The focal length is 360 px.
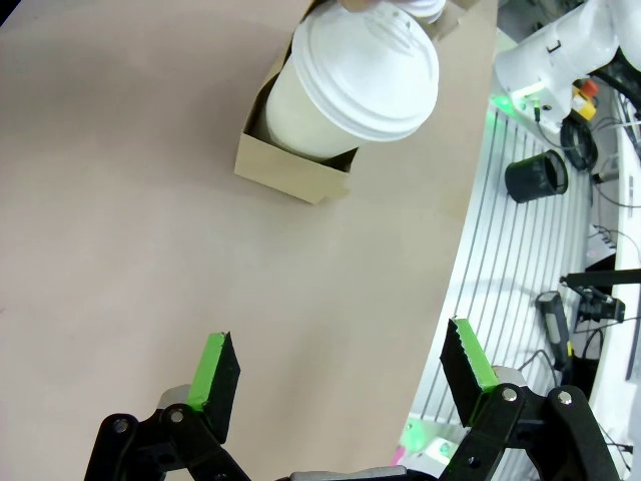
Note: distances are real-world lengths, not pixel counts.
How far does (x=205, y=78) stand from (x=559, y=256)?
73.6 centimetres

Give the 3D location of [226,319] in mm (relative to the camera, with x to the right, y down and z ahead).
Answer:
(-82, 65, 309)

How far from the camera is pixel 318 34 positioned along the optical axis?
168 mm

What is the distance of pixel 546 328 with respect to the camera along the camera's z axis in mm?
626

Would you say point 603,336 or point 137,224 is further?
point 603,336

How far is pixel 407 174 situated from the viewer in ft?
1.261

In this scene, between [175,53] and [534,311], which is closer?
[175,53]

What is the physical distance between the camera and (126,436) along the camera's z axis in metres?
0.081

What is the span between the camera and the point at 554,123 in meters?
0.656

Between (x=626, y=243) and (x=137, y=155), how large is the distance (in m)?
0.915

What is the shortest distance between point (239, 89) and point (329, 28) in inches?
7.57

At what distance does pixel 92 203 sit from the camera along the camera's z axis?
0.280m

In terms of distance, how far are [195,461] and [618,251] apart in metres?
0.879

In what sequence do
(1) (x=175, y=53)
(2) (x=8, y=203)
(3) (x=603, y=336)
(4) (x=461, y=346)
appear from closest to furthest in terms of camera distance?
(4) (x=461, y=346) → (2) (x=8, y=203) → (1) (x=175, y=53) → (3) (x=603, y=336)

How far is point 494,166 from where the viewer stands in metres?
0.619

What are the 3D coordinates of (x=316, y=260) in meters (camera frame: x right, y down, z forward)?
(-0.003, 0.013, 0.341)

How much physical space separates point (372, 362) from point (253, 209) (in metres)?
0.188

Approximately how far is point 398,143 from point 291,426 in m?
0.313

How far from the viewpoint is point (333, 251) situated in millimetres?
347

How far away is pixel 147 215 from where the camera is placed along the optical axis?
29.6 centimetres

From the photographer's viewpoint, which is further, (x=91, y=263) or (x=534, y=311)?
(x=534, y=311)

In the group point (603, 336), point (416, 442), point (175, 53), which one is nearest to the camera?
point (175, 53)

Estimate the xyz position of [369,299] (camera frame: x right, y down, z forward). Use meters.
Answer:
(0.048, 0.053, 0.354)
